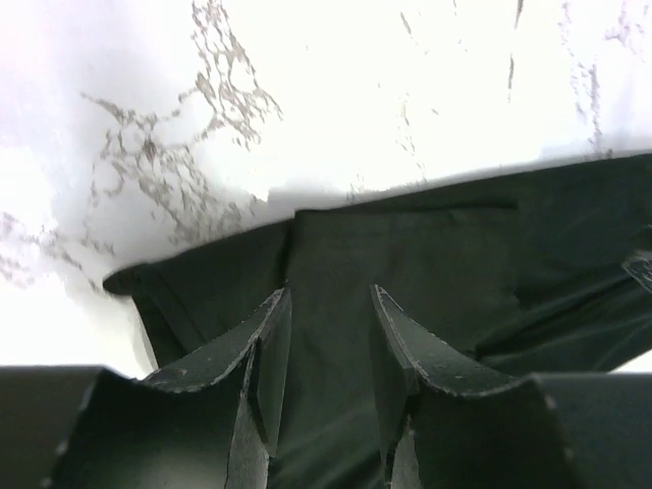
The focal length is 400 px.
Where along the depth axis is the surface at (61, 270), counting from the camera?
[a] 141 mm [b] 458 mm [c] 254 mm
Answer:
a
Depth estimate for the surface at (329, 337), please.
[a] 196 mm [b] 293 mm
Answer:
a
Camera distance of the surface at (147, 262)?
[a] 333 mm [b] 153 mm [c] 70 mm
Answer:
b
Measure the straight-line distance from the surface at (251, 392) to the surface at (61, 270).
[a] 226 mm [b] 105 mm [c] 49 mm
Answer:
b
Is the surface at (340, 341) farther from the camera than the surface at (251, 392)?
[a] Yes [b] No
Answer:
a
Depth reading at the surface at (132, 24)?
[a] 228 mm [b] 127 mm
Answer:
b
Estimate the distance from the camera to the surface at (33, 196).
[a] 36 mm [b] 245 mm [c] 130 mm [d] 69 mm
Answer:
c
